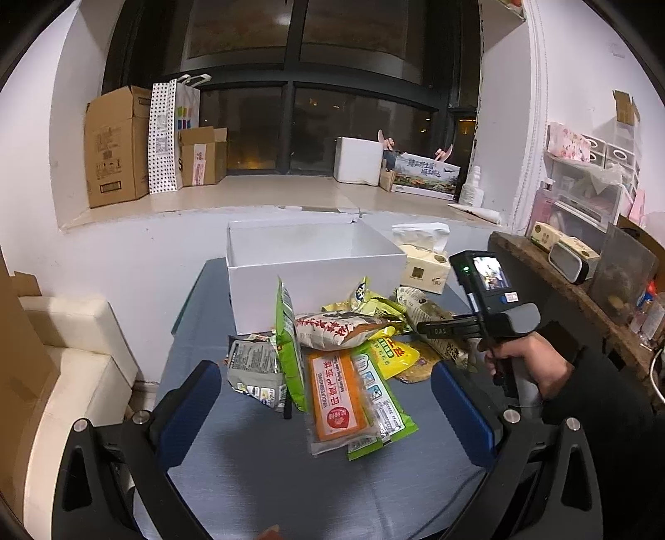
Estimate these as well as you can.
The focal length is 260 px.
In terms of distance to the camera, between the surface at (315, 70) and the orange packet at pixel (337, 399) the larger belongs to the surface at (315, 70).
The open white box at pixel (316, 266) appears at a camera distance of 0.36 m.
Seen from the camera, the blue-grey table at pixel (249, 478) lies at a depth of 0.20 m.
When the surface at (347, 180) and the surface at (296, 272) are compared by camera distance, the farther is the surface at (347, 180).
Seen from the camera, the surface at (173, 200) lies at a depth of 0.59 m.
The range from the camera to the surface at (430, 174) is 0.87 m.
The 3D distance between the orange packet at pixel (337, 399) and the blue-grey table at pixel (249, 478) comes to 0.13 m.
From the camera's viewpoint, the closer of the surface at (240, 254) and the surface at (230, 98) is the surface at (240, 254).
